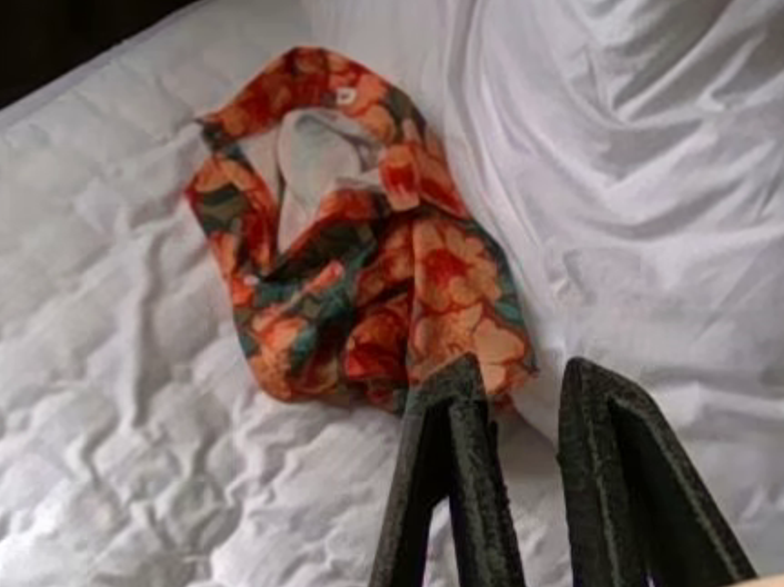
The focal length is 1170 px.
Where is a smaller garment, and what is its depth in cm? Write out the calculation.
Position in the image: (368, 298)
Endpoints: (228, 285), (461, 201)
Apparent size = sqrt((461 - 228)^2 + (285 - 201)^2) = 248 px
Physical size ≈ 22.2 cm
Depth = focal length * physical size / apparent size = 1170 * 22.2 / 248 = 104.7 cm
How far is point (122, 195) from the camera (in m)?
1.099
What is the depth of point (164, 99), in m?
1.194
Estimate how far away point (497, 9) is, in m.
1.060
